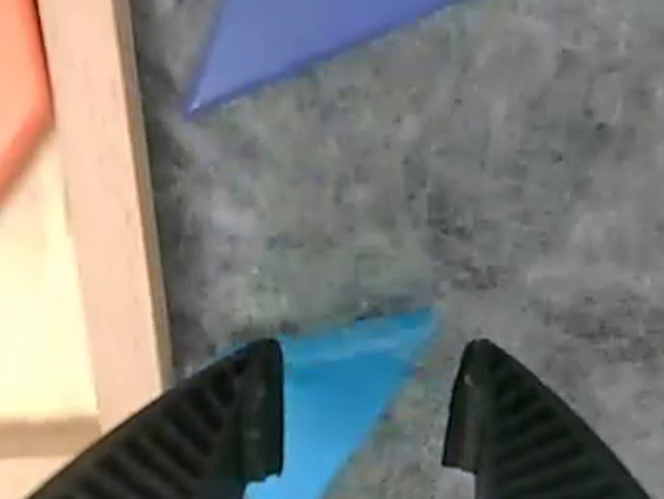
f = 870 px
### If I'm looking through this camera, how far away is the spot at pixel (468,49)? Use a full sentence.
Looking through the camera, the spot at pixel (468,49) is about 12.6 centimetres away.

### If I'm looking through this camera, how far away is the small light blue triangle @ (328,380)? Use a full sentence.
Looking through the camera, the small light blue triangle @ (328,380) is about 13.1 centimetres away.

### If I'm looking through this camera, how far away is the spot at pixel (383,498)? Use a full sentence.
Looking through the camera, the spot at pixel (383,498) is about 14.7 centimetres away.

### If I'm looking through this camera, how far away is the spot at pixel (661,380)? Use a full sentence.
Looking through the camera, the spot at pixel (661,380) is about 14.1 centimetres away.

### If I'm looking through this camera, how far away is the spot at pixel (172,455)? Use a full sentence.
Looking through the camera, the spot at pixel (172,455) is about 10.0 centimetres away.

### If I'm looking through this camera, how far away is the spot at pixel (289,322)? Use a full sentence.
Looking through the camera, the spot at pixel (289,322) is about 13.8 centimetres away.

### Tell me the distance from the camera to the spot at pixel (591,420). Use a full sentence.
Measured from the camera, the spot at pixel (591,420) is 14.3 centimetres away.

